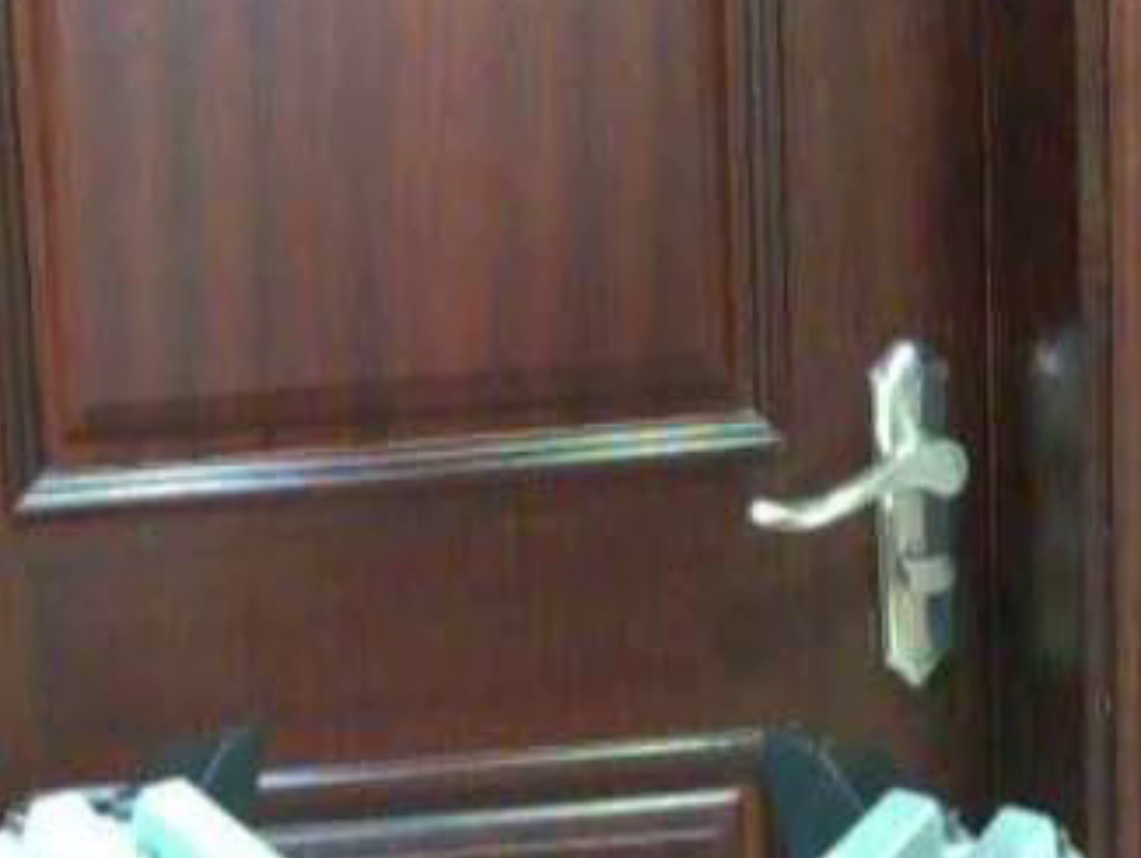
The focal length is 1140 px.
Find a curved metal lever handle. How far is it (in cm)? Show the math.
Location: (929, 471)
Edge pixels: (749, 515), (966, 460)
Apparent span = √((966 - 749)² + (515 - 460)²) = 224 px
Actual span ≈ 11.6 cm
Depth = focal length · actual span / apparent span = 1140 · 11.6 / 224 = 59.0 cm
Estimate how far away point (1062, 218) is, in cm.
55.8
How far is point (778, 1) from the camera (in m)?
0.629
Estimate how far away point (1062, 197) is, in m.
0.557
